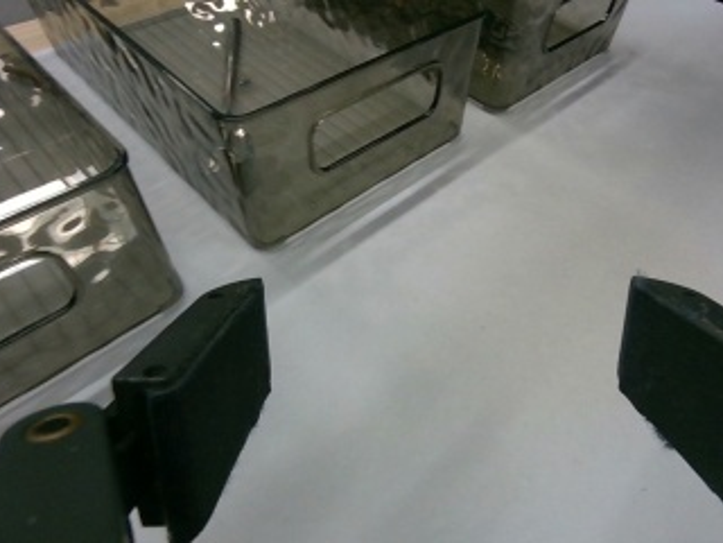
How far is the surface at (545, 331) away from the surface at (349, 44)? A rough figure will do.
25 cm

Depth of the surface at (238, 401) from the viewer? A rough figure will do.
8 cm

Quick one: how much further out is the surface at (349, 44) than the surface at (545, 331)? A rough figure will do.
14 cm

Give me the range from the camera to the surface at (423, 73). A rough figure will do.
24 cm

